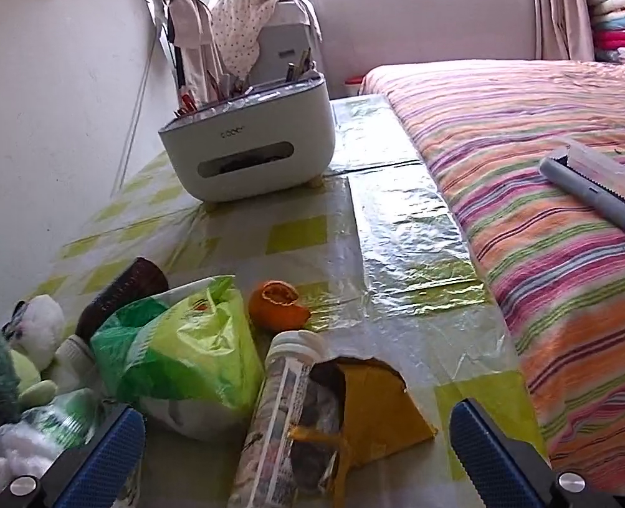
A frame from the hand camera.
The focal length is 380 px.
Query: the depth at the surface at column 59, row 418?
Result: The depth is 16.5 cm.
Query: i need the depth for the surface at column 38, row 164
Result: I'd say 72.2 cm.
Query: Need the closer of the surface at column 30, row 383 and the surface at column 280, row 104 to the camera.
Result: The surface at column 30, row 383.
